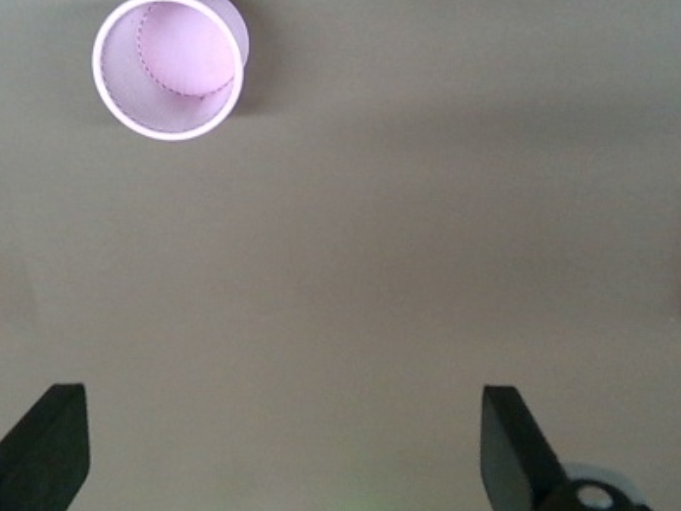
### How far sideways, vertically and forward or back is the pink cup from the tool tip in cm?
Left 10.4 cm; up 12.0 cm; forward 33.5 cm

